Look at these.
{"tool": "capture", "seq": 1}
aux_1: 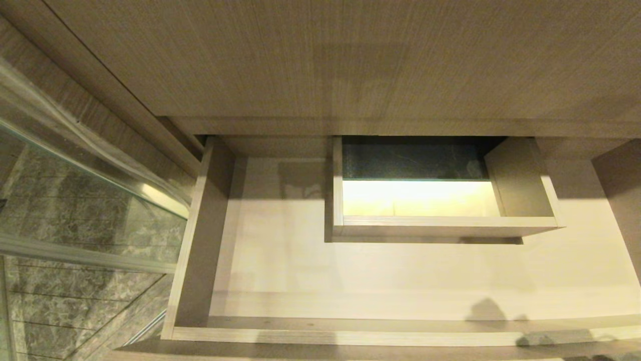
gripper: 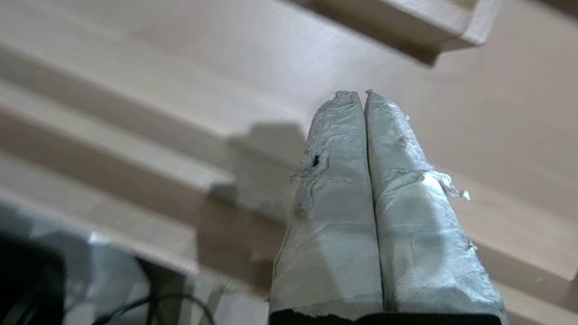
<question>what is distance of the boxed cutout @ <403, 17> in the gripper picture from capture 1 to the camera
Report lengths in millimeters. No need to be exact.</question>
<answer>~331 millimeters</answer>
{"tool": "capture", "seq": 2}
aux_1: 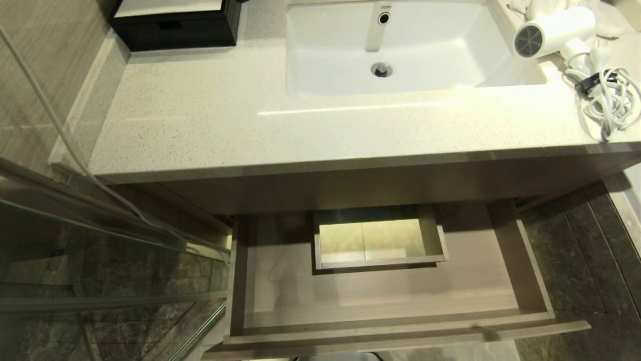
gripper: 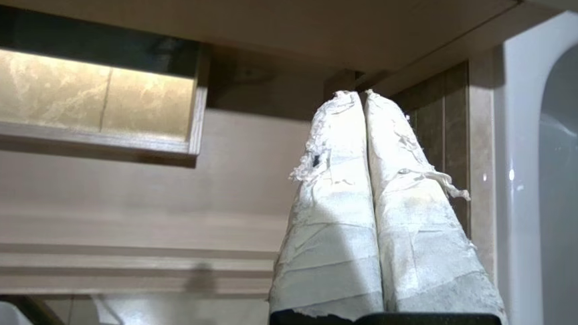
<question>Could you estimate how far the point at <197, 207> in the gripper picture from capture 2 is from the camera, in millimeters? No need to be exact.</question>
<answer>~826 millimeters</answer>
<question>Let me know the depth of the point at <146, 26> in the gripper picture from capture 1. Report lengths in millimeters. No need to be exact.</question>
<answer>~426 millimeters</answer>
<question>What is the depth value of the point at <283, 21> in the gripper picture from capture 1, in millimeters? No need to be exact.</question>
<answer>~422 millimeters</answer>
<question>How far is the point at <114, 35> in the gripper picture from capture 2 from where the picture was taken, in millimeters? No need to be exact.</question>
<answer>~811 millimeters</answer>
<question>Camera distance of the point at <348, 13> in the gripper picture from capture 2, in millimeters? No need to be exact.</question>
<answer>~515 millimeters</answer>
